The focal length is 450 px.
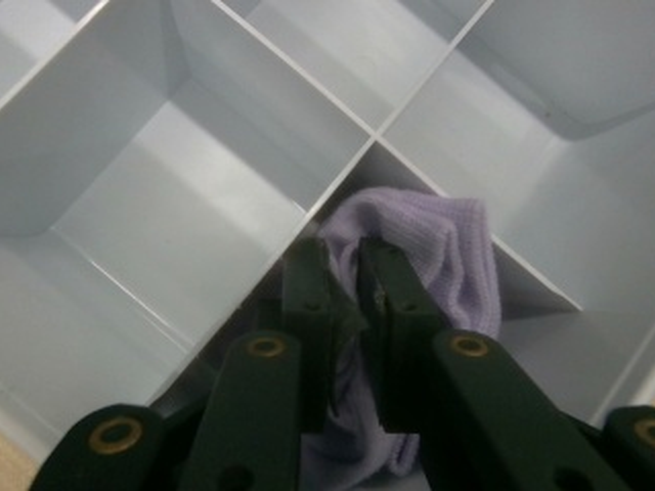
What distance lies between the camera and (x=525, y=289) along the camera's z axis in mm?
110

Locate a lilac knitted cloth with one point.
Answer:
[453,250]

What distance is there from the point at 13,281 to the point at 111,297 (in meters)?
0.035

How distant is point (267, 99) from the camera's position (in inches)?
4.57

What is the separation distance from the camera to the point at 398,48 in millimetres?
155

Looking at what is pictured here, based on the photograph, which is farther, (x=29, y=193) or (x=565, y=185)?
(x=565, y=185)

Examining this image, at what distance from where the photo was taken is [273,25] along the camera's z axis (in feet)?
0.488

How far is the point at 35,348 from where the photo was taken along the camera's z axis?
7.9 centimetres

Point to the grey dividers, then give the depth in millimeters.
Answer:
[119,172], 137 millimeters

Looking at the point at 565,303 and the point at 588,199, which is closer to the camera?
the point at 565,303

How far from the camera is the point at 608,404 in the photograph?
80 mm

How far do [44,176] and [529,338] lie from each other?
0.130m

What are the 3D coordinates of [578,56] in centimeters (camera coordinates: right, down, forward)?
(7.6, -5.8, 14.0)

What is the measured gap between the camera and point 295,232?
84 millimetres

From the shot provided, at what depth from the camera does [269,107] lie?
0.393ft

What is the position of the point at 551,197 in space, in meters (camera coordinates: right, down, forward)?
(0.073, -0.016, 0.151)

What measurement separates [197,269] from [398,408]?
8.8 cm

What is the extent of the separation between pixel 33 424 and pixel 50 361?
21 mm

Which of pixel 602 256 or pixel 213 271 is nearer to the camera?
pixel 602 256
